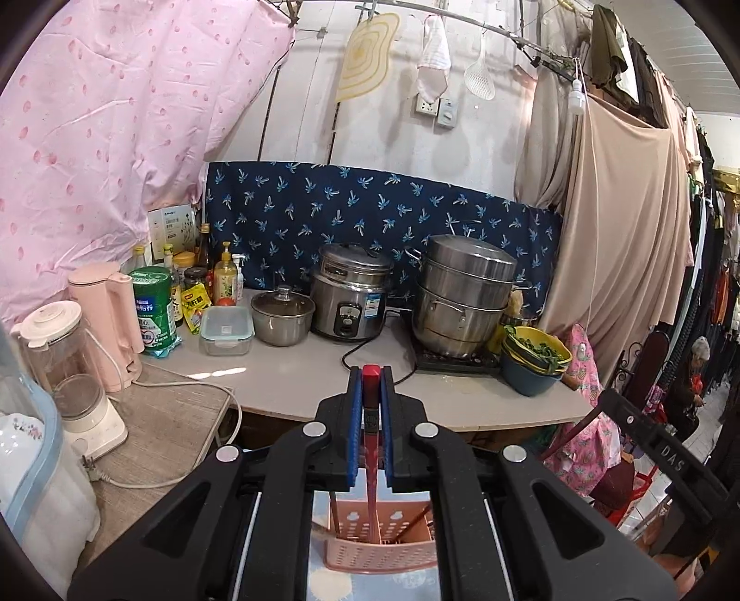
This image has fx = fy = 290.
Q1. For my lab report, what is the width of the small lidded pot at x=283, y=315 in centimeters?
A1. Maybe 17.1 centimetres.

Q2. What's the depth to the steel steamer pot at x=463, y=296 in centimeters?
A2. I'd say 71.7 centimetres.

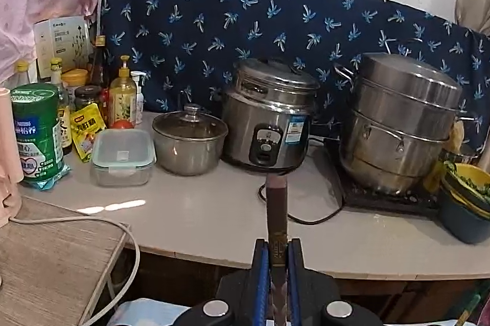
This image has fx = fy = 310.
Q3. What's the depth to the dark brown chopstick in centimeters?
A3. I'd say 10.6 centimetres.

